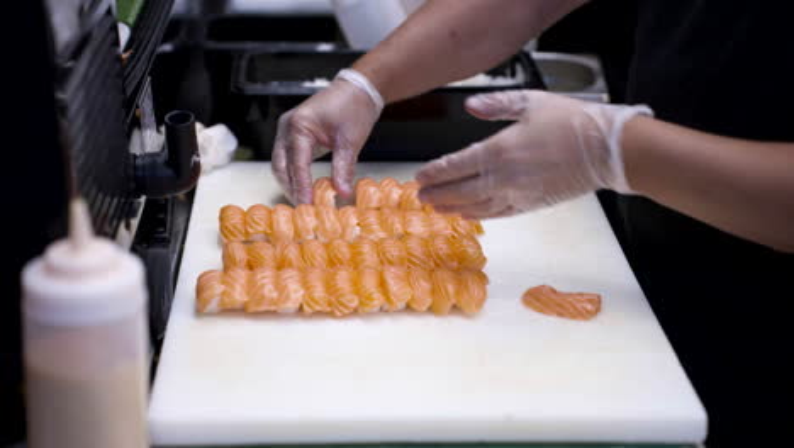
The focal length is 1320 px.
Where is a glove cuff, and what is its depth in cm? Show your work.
Pixel: (616, 145)
Edge pixels: (615, 190), (630, 106)
Size in the image = √((630 - 615)² + (190 - 106)²) = 85 px
Physical size ≈ 6.6 cm
Depth = focal length · physical size / size in the image = 1320 · 6.6 / 85 = 102.5 cm
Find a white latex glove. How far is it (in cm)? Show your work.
Pixel: (530, 155)
Edge pixels: (421, 189), (650, 114)
Size in the image = √((650 - 421)² + (189 - 114)²) = 241 px
Physical size ≈ 18.9 cm
Depth = focal length · physical size / size in the image = 1320 · 18.9 / 241 = 103.5 cm
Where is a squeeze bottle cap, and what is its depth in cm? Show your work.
Pixel: (82, 279)
Edge pixels: (22, 289), (141, 267)
Size in the image = √((141 - 22)² + (289 - 267)²) = 121 px
Physical size ≈ 6.9 cm
Depth = focal length · physical size / size in the image = 1320 · 6.9 / 121 = 75.3 cm
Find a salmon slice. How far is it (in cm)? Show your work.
Pixel: (562, 302)
Edge pixels: (521, 297), (599, 308)
Size in the image = √((599 - 521)² + (308 - 297)²) = 79 px
Physical size ≈ 6.5 cm
Depth = focal length · physical size / size in the image = 1320 · 6.5 / 79 = 108.6 cm
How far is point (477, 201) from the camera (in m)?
1.08
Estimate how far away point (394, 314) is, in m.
1.08
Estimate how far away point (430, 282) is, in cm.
108.9
